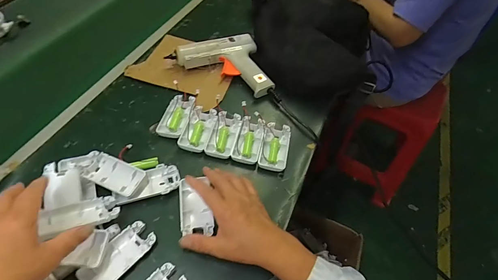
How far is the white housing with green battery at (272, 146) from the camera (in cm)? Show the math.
Opposite edges: (283, 124), (273, 171)
Real span ~ 8.3 cm
Span in pixels = sqrt((283 - 273)**2 + (171 - 124)**2) = 48 px
Focal length ~ 300 px
Depth = focal length * real span / span in pixels = 300 * 8.3 / 48 = 51.9 cm
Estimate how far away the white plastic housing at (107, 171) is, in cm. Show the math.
Opposite edges: (76, 164), (136, 191)
Real span ~ 9.9 cm
Span in pixels = sqrt((136 - 76)**2 + (191 - 164)**2) = 66 px
Depth = focal length * real span / span in pixels = 300 * 9.9 / 66 = 45.0 cm
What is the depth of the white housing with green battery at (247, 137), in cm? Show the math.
Opposite edges: (259, 118), (244, 163)
Real span ~ 8.3 cm
Span in pixels = sqrt((259 - 244)**2 + (163 - 118)**2) = 47 px
Depth = focal length * real span / span in pixels = 300 * 8.3 / 47 = 53.0 cm
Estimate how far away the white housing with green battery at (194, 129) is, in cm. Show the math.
Opposite edges: (213, 108), (191, 152)
Real span ~ 8.5 cm
Span in pixels = sqrt((213 - 191)**2 + (152 - 108)**2) = 49 px
Depth = focal length * real span / span in pixels = 300 * 8.5 / 49 = 52.0 cm
